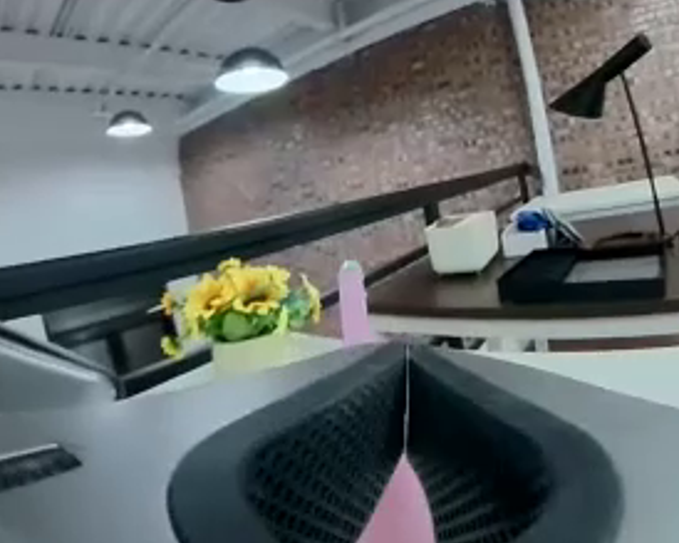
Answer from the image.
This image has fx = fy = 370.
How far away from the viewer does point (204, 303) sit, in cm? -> Maybe 57.1 cm.
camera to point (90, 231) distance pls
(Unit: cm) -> Roughly 488.5 cm from the viewpoint.
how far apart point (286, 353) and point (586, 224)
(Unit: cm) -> About 99.6 cm apart.
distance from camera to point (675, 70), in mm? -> Its depth is about 1613 mm.
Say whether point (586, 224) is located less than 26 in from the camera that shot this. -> No
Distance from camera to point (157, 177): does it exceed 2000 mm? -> Yes
